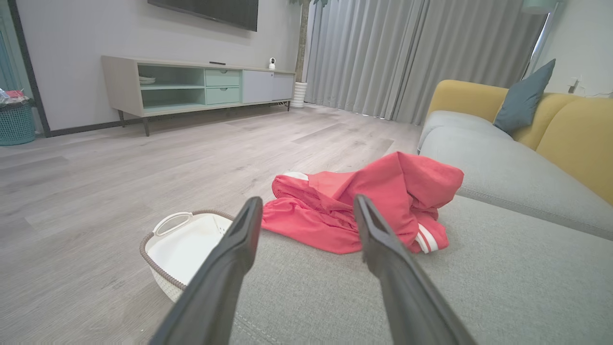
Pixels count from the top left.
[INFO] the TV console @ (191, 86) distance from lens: 1.87 meters
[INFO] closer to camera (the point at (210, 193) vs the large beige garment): not visible
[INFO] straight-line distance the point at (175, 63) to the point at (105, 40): 0.45 meters
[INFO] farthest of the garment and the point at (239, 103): the point at (239, 103)
